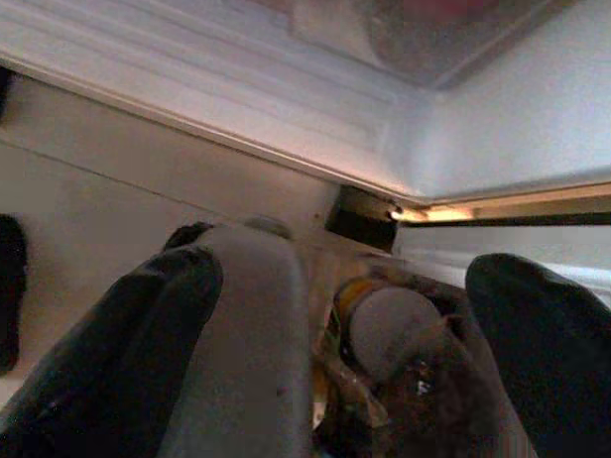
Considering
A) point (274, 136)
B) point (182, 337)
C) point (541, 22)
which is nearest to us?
point (182, 337)

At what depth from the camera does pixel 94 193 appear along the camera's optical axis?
20.00 inches

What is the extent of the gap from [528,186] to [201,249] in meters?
0.234

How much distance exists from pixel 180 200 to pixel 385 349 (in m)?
0.311

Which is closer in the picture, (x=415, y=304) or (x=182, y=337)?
(x=182, y=337)

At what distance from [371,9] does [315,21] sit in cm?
5.3

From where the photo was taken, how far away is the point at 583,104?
8.32 inches

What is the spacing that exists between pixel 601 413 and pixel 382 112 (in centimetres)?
37.9

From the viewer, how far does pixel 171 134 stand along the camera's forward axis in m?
0.478

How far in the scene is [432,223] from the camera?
0.390 m

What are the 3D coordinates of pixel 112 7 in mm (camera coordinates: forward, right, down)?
(370, -179, -206)

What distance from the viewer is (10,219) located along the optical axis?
0.508m

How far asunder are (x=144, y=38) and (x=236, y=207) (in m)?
0.209

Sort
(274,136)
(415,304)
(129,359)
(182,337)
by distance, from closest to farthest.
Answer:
(129,359), (182,337), (415,304), (274,136)

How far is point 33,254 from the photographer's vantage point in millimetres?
511

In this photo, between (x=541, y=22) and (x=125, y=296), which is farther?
(x=541, y=22)

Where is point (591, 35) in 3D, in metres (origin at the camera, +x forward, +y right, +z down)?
(0.212, 0.153, -0.104)

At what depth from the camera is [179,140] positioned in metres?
0.480

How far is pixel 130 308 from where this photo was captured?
6.7cm

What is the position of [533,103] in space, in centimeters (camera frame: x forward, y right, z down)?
(25.2, 14.5, -8.0)

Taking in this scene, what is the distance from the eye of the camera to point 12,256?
1.666ft

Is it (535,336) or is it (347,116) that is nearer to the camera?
(535,336)

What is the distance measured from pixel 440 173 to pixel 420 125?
0.186ft
